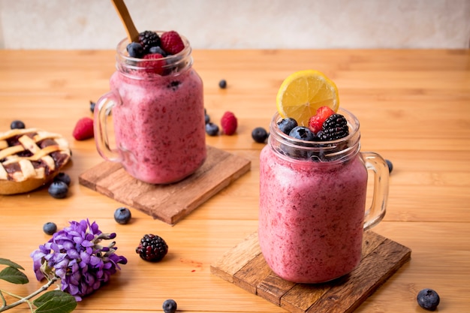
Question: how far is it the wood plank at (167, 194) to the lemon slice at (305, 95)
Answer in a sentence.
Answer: Taking depth into account, the wood plank at (167, 194) and the lemon slice at (305, 95) are 20.5 centimetres apart.

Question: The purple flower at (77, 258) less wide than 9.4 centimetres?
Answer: Yes.

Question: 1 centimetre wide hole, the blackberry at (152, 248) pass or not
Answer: No.

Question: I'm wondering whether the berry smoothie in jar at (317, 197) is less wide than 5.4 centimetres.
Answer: No.

